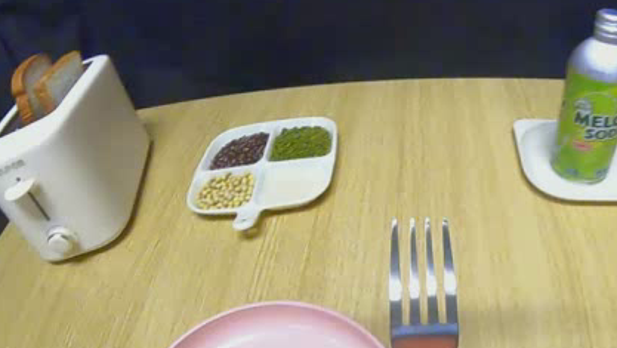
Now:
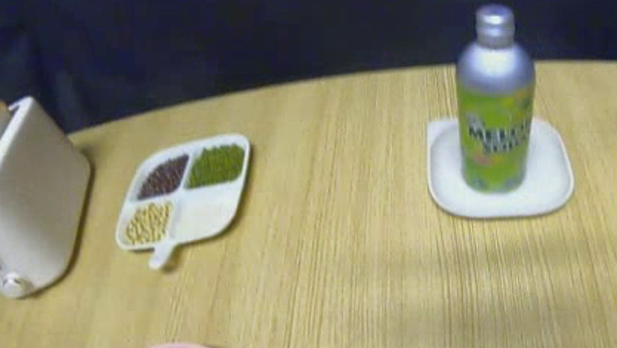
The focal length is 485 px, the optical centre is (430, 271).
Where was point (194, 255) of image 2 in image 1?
[279, 223]
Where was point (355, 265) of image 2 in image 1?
[459, 238]
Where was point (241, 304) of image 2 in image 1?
[338, 269]
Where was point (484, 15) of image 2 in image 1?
[603, 13]
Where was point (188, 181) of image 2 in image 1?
[271, 155]
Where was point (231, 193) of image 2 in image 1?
[322, 166]
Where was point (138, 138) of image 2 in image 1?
[201, 119]
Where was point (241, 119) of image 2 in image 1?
[319, 107]
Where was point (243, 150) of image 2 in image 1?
[329, 131]
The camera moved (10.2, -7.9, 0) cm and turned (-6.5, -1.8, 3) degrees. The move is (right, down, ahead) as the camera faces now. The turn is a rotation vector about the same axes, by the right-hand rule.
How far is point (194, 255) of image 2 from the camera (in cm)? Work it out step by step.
Match in image 1: (279, 223)
Lens distortion: too large to triangulate
Depth by eye ≈ 45.1 cm
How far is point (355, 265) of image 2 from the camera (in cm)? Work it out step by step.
Match in image 1: (459, 238)
Lens distortion: small
Without the rotation = (459, 238) rotated by (6.5, 1.8, -3) degrees = (472, 180)
Disparity in x = 472 - 355 = 117 px
Pixels from centre = 472 - 430 = 42 px
Depth = (focal length × move right - pixels from centre × move ahead) / disparity = (485 × 10.2 - 42 × 0) / 117 = (4947 - 0) / 117 = 4947 / 117 = 42.3 cm
